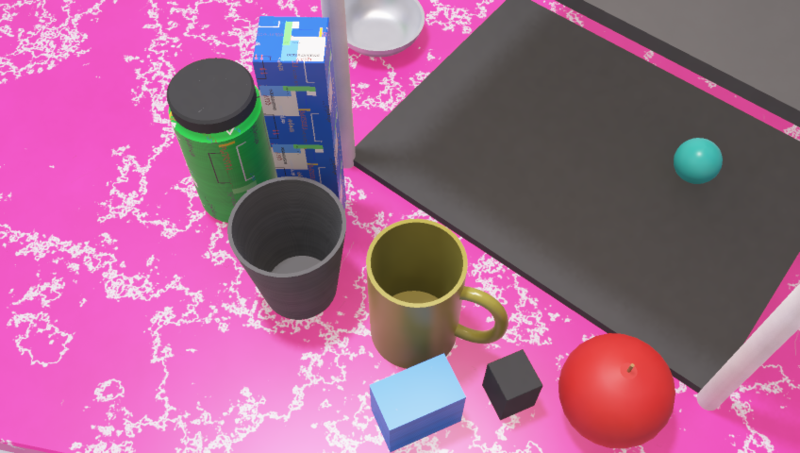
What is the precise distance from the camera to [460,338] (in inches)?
23.92

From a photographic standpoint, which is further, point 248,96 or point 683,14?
point 248,96

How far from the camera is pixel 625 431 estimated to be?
0.540m

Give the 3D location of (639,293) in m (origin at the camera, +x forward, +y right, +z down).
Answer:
(0.647, 0.194, 0.054)

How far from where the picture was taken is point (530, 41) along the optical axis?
793 millimetres

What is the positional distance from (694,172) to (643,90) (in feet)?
0.392

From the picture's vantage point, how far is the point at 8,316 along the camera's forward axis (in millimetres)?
643

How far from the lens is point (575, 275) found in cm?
65.5

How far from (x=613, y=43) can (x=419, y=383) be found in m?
0.422

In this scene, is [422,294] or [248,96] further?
[422,294]

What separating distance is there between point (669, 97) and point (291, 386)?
441 mm

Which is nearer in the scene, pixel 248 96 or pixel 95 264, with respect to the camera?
pixel 248 96

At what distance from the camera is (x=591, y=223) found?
26.82 inches

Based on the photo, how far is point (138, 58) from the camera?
31.12 inches

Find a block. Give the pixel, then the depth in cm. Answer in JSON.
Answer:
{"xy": [417, 402], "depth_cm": 55.2}

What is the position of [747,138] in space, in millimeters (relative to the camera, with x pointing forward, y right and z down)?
(730, 318, -81)

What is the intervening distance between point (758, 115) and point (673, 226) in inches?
6.61

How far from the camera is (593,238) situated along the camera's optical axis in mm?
673
